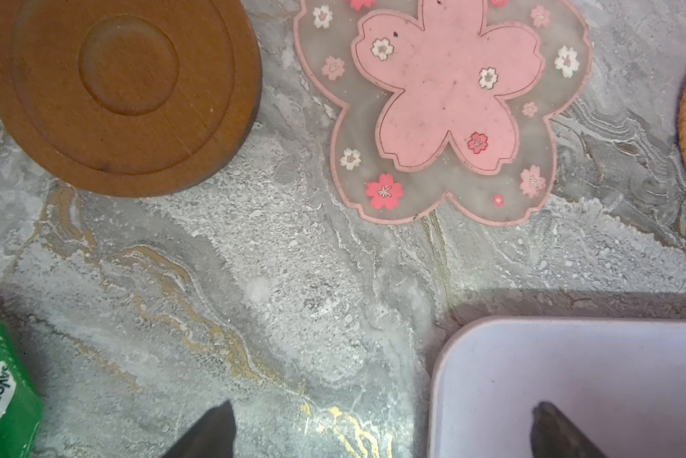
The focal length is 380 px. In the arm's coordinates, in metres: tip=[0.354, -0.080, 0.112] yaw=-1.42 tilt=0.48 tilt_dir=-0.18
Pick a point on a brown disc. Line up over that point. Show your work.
Brown disc: at (122, 52)
Spot straight below the gripper: (351, 310)
Offset right in the image ≈ -0.100 m
Offset up in the image ≈ 0.114 m
Image right, in the arm's axes = (cos(yaw), sin(yaw)) = (cos(-1.42), sin(-1.42)) = (0.150, -0.989)
Image up, in the arm's axes = (-sin(yaw), cos(yaw)) = (0.989, 0.150)
Move = offset right * image right + offset up * image up = -0.100 * (0.150, -0.989) + 0.114 * (0.989, 0.150) = (0.098, 0.116) m
New position = tip + move = (0.354, -0.080) + (0.098, 0.116) = (0.452, 0.036) m
Length of the move = sqrt(0.098^2 + 0.116^2) = 0.152 m
Lined up before the move (within 0.02 m)? 0.152 >= 0.02, so no
